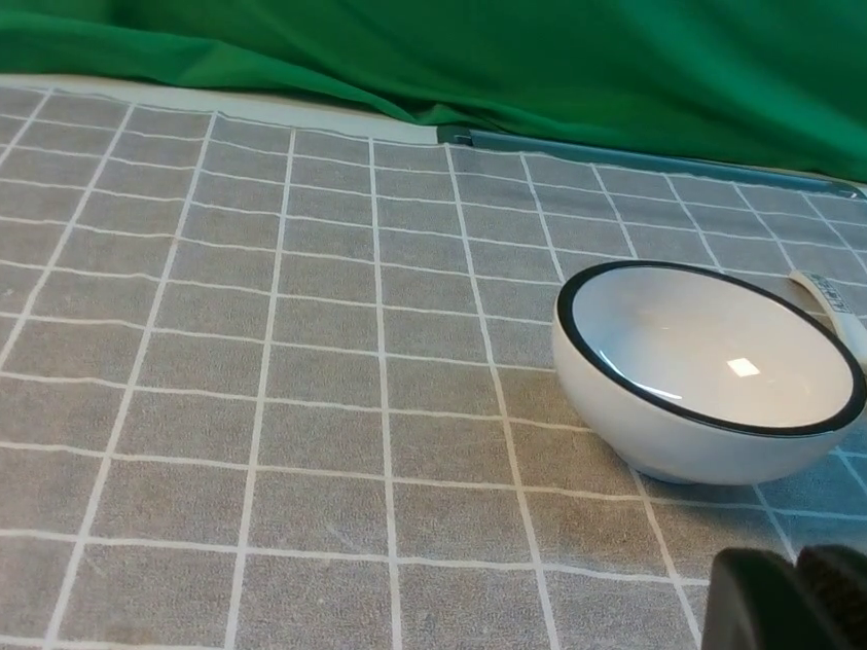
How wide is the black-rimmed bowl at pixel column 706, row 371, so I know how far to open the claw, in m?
0.110
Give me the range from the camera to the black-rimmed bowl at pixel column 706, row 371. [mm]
376
